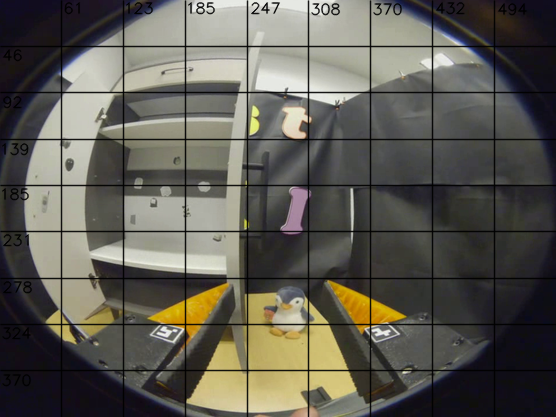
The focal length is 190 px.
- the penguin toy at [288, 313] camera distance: 24 inches
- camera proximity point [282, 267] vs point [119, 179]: point [119, 179]
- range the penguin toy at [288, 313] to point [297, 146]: 41 inches
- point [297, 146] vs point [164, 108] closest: point [164, 108]
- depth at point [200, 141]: 24 inches
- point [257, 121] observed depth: 41 inches
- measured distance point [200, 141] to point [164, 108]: 10 inches
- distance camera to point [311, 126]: 45 inches
